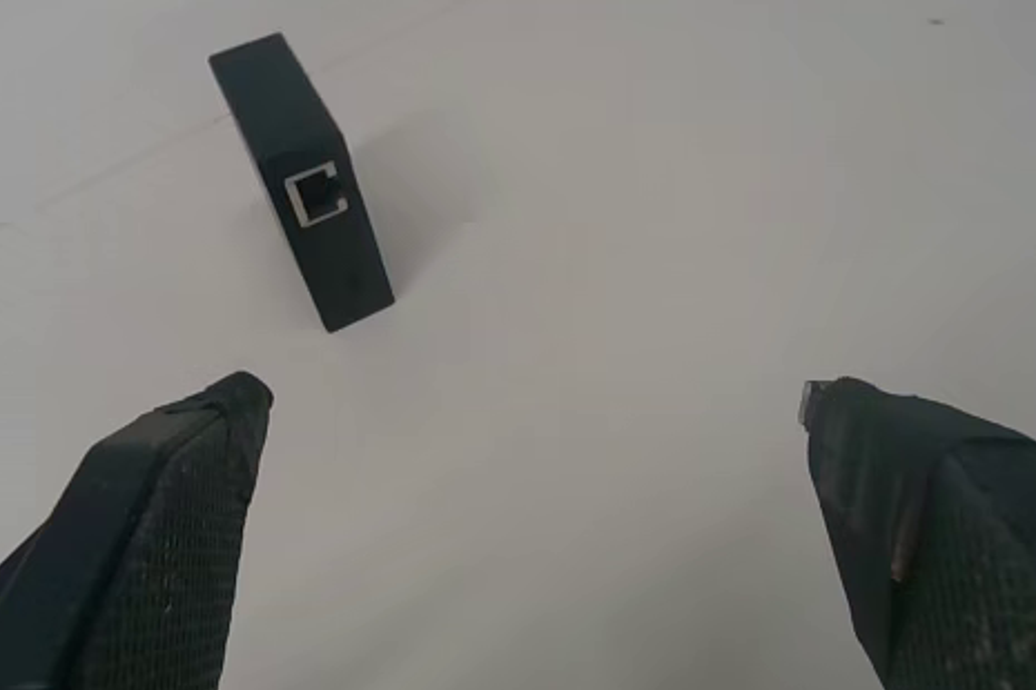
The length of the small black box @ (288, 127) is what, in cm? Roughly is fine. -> Best guess, 7 cm.
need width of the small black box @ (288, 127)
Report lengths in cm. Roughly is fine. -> Just about 2 cm.
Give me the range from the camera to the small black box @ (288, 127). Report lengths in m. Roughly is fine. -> It's 0.19 m away.
